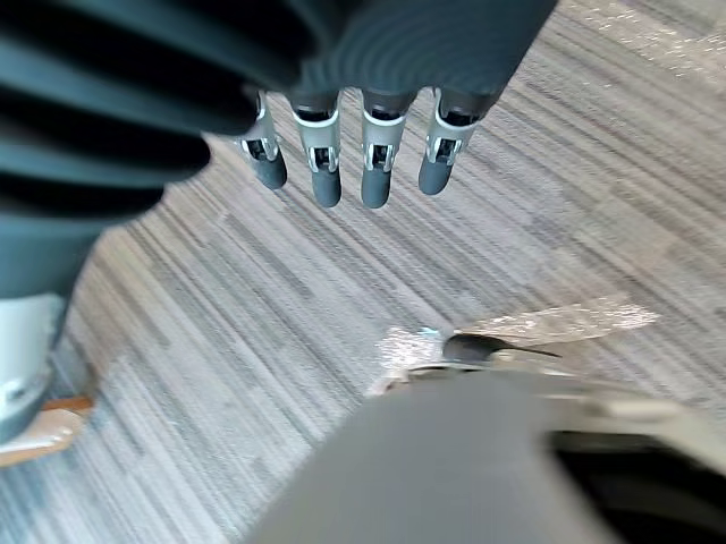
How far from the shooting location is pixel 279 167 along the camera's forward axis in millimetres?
204

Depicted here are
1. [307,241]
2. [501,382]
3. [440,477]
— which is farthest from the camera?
[307,241]

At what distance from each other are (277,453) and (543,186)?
63.4cm

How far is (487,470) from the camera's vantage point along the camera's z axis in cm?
14.3

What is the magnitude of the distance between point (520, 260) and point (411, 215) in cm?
18.6

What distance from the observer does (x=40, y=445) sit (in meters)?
0.68

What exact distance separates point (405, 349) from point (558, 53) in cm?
52.6

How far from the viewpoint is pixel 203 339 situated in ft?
2.32

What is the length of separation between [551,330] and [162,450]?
768 mm

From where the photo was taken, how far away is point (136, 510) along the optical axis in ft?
2.35

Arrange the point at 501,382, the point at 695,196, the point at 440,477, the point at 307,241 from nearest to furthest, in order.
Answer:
the point at 440,477 < the point at 501,382 < the point at 695,196 < the point at 307,241

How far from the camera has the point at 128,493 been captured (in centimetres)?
72.8

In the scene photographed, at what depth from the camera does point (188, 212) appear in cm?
75.8

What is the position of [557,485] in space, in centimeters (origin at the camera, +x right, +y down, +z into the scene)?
(9.0, 8.8, 15.0)

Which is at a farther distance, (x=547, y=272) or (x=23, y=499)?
(x=23, y=499)

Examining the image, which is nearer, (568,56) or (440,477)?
(440,477)

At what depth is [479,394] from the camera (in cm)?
19.2

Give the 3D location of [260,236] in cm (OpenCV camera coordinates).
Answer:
(-18.8, -9.8, 68.8)

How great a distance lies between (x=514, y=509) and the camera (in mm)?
130

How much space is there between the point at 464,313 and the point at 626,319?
21.0 cm

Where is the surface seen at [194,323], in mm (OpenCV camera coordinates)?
(-334, 82, 719)

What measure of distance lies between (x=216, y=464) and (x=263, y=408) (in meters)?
0.15

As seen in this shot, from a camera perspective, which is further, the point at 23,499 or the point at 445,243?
the point at 23,499
